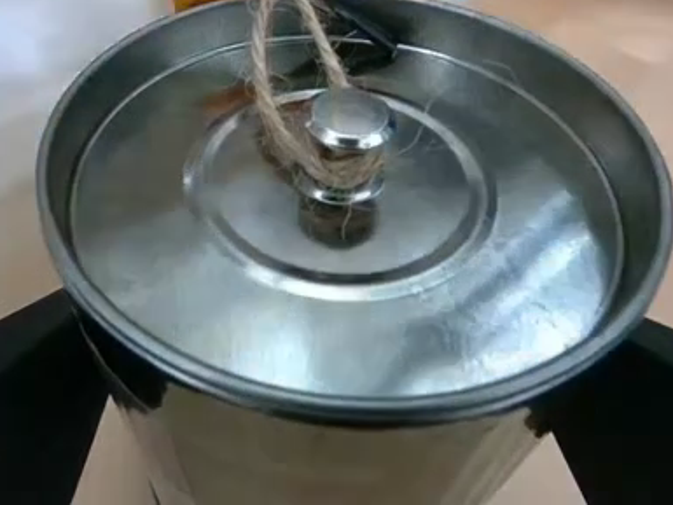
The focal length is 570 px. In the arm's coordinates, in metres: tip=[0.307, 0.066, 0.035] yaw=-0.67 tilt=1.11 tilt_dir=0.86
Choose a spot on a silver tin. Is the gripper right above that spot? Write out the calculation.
Silver tin: pixel (350, 233)
Going straight down, the gripper lands at: (316, 295)
Error right in the image ≈ 0.002 m
Error up in the image ≈ -0.005 m, after correcting for the viewing angle (in raw pixels, the point is above the landing spot)
Image right, in the arm's axes = (cos(yaw), sin(yaw)) = (cos(-0.67), sin(-0.67)) = (0.784, -0.621)
Image up, in the arm's axes = (-sin(yaw), cos(yaw)) = (0.621, 0.784)
Move = error right × image right + error up × image up = 0.002 × (0.784, -0.621) + (-0.005) × (0.621, 0.784) = (-0.002, -0.005) m
Target = tip + move = (0.307, 0.066) + (-0.002, -0.005) = (0.305, 0.061) m
Length of the move = √((-0.002)² + (-0.005)²) = 0.005 m
Lined up (within 0.02 m)? 0.005 < 0.02, so yes
